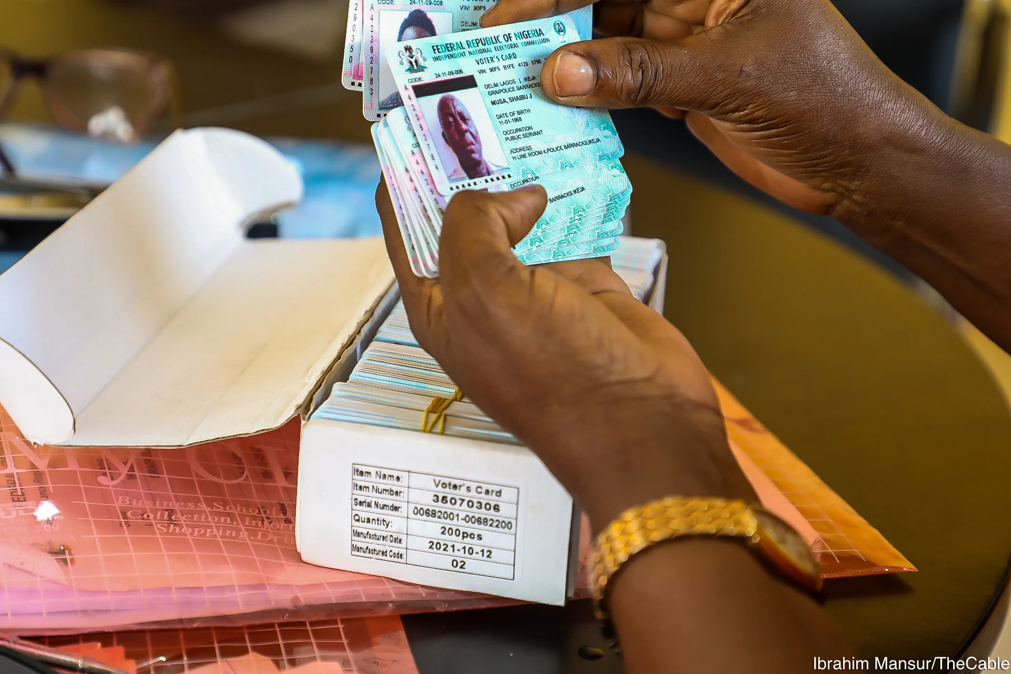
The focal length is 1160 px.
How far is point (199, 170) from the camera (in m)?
0.627
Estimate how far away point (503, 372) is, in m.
0.409
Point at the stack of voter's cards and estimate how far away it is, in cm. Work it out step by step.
Pixel: (423, 379)
Opposite edges: (314, 415), (662, 255)
Apparent size = √((662 − 314)² + (415 − 255)²) = 383 px
Real size ≈ 15.4 cm
Distance = focal length × real size / apparent size = 1160 × 15.4 / 383 = 46.6 cm
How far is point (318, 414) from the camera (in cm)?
44.7
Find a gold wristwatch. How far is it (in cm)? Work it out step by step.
Pixel: (702, 523)
Opposite edges: (596, 538), (803, 538)
Apparent size = 803 − 596 = 207 px
Real size ≈ 6.9 cm
Distance = focal length × real size / apparent size = 1160 × 6.9 / 207 = 38.7 cm
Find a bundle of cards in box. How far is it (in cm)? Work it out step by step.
Pixel: (439, 470)
Opposite edges: (299, 543), (660, 303)
Apparent size = √((660 − 299)² + (543 − 303)²) = 433 px
Real size ≈ 16.5 cm
Distance = focal length × real size / apparent size = 1160 × 16.5 / 433 = 44.2 cm
